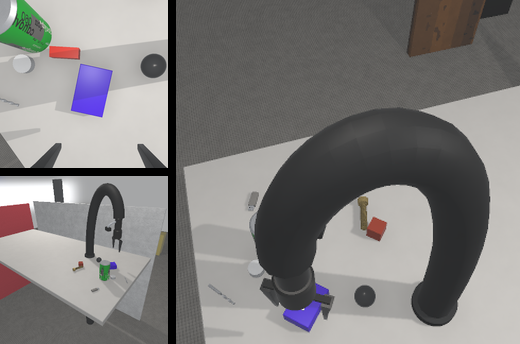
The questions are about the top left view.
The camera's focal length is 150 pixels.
Quick one: gripper-relative move to the can at <7, 19>, all three components? Tell me briefly.
Answer:
Approximately 9.7cm left, 13.3cm up and 0.9cm forward.
Gripper aimed at the ball at <153, 65>, within 5.1cm?
Answer:
No
Horizontal alignment with the block at <91, 90> requires moving which way, left or right? Tell me briefly.
Answer:
Left!
left or right to line up w/ the cap at <23, 64>? Tell me briefly.
Answer:
Confirmed: left.
How far ahead, along the approach direction, is the ball at <153, 65> from the gripper fingers? Tell me briefly.
Answer:
Around 8.9cm to go.
how far forward must the claw go to be level with the block at <91, 90>
Tell me briefly.
Answer:
9.9cm forward.
Gripper-frame vertical error to the block at <91, 90>? Tell me briefly.
Answer:
Jog 4.8cm up.
